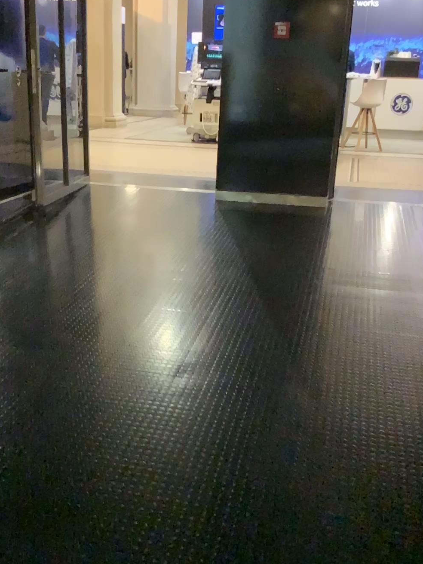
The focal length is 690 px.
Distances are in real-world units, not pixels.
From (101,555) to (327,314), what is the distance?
6.92ft

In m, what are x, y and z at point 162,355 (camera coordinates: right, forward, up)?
(-0.23, 3.28, -0.35)

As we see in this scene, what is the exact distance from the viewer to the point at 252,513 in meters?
2.24

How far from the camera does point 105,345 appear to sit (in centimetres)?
335

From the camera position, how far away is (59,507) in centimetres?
223

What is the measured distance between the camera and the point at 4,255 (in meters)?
4.55

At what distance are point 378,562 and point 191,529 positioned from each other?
576 millimetres

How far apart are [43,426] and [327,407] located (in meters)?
1.16

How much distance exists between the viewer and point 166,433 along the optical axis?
2.67 metres

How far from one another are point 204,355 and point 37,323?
94cm

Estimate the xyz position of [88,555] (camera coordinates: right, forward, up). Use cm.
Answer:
(-37, 203, -82)

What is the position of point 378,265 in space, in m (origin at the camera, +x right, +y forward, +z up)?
(1.10, 4.56, 0.11)

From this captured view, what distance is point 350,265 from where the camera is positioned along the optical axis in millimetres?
4547

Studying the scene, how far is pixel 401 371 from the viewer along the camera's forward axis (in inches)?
126

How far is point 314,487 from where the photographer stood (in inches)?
93.6

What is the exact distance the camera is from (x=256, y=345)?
3401 mm
